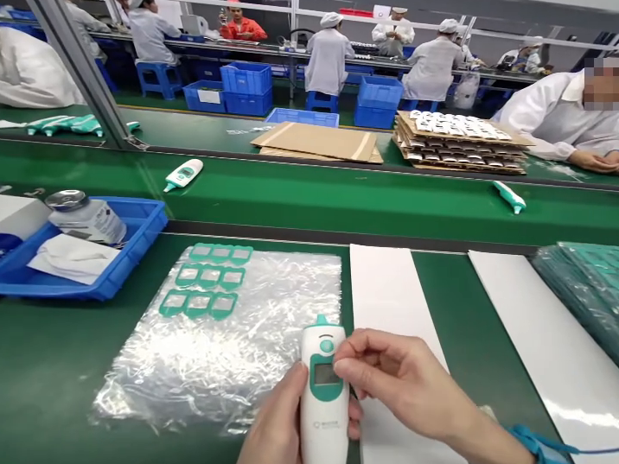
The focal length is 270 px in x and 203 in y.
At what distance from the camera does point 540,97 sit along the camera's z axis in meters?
0.854

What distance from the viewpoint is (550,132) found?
3.206ft

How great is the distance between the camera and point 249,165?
67.4 centimetres

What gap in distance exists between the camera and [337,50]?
7.783ft

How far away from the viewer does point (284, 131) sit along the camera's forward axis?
81.8 cm

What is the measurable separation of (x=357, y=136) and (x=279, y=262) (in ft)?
2.235

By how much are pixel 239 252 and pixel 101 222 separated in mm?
208

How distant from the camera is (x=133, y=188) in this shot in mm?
946

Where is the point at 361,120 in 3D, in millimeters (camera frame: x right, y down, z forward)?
(567, -1625, 2715)

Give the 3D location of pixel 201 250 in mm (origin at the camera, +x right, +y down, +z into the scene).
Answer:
(-164, 35, 439)

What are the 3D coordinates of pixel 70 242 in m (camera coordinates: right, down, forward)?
(-0.345, 0.018, 0.425)

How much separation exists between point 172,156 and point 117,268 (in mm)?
520

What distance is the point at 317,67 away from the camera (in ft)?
8.369

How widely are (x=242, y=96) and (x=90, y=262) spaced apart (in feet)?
9.537

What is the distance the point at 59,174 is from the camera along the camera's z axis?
1.390m

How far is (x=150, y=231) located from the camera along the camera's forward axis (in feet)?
1.490

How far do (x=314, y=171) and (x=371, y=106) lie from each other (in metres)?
2.471

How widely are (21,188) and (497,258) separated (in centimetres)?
209.6
